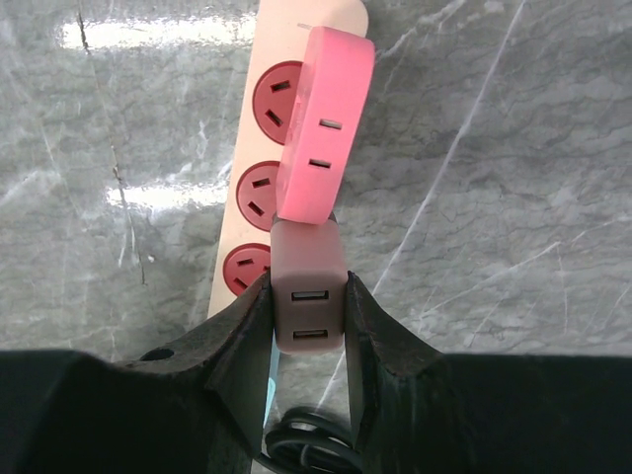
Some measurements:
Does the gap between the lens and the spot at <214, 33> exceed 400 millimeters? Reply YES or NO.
NO
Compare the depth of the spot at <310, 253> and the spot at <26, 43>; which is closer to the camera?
spot at <310, 253>
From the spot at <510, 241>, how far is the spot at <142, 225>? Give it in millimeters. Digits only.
218
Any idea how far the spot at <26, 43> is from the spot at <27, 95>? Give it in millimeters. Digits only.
25
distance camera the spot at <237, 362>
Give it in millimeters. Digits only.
79
